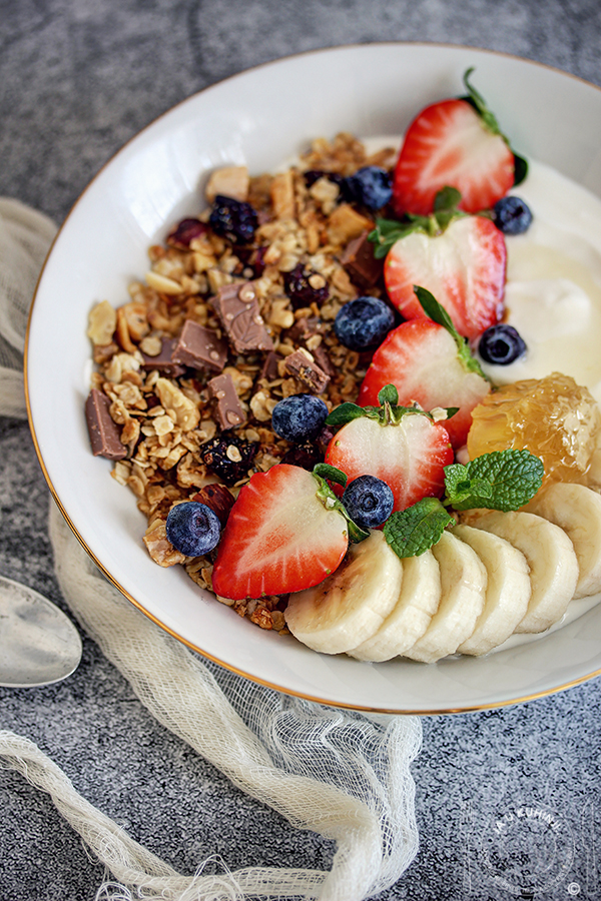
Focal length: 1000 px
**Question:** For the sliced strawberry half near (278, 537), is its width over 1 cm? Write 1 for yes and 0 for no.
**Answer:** 1

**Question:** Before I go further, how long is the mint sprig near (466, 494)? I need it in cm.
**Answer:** 4.1 cm.

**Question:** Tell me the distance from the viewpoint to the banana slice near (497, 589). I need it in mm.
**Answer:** 230 mm.

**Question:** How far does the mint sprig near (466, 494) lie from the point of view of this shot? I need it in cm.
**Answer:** 24.2 cm.

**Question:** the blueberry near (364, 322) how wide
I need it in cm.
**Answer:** 1.4 cm.

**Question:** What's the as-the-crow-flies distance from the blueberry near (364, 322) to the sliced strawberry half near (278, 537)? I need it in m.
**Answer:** 0.066 m.

